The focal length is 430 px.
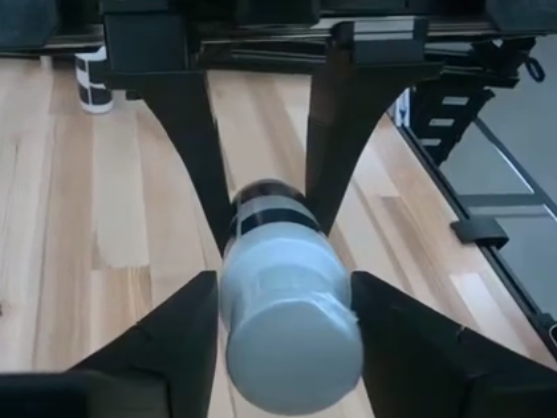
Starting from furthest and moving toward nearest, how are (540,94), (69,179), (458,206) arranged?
(540,94)
(458,206)
(69,179)

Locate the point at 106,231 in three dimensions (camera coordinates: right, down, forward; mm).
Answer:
(-141, 18, 343)

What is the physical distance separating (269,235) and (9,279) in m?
0.273

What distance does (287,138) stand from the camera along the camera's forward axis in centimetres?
48.6

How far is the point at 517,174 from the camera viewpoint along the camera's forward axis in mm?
2106

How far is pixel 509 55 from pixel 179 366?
0.759m

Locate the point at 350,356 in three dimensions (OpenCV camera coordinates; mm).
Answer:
(14, 29, 84)

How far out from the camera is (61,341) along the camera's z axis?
276 millimetres

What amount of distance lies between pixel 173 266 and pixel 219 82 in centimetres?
27.9

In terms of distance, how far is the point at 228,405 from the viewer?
0.276 meters

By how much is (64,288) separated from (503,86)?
2.304 feet

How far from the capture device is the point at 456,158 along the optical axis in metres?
2.081

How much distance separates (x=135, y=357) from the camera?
6.0 cm

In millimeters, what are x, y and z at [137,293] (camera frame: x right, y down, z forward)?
(-105, 63, 312)

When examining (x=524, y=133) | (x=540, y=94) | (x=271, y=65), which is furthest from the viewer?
(x=540, y=94)

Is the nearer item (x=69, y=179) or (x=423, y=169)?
(x=69, y=179)

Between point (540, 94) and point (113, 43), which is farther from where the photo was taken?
point (540, 94)

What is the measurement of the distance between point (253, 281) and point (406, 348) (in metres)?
0.033

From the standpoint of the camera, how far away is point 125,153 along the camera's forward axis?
41.0cm

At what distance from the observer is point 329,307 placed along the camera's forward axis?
0.083 metres

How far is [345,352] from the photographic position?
0.084m

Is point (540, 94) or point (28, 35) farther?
point (540, 94)

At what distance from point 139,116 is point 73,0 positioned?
348 millimetres
